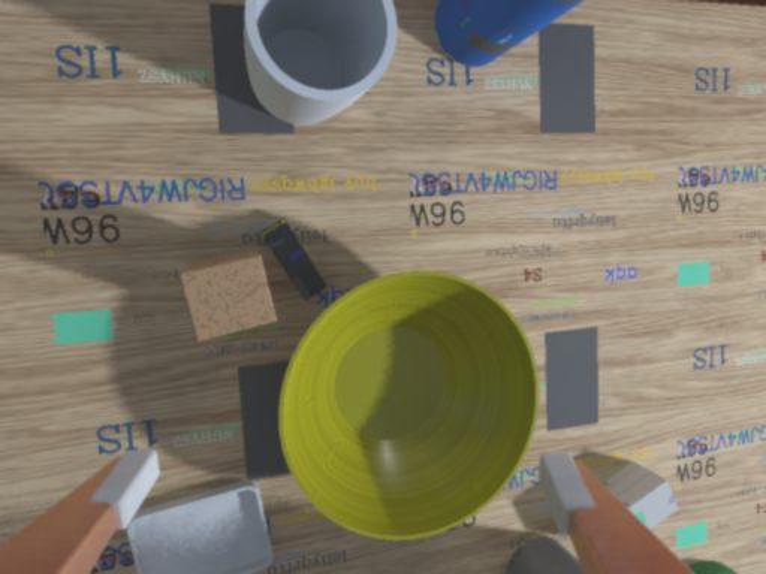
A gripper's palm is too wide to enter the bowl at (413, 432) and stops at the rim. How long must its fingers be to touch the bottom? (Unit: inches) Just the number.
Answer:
2
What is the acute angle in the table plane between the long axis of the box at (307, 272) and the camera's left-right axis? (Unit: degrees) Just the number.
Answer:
58
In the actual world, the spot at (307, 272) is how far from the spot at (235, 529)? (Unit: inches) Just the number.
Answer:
7
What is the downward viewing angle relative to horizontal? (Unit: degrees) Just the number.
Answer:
73
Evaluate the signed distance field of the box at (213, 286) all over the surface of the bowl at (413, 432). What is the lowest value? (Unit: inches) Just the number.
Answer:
1
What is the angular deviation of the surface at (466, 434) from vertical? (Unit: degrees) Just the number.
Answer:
41
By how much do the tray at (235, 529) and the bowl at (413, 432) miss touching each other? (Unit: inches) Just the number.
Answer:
2
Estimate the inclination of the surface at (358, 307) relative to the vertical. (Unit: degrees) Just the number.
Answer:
37
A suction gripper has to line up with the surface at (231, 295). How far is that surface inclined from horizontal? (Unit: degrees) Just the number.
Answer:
0
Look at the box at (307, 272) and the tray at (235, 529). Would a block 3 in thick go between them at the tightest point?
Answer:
Yes
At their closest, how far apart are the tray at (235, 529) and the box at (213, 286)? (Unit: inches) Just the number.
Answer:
4
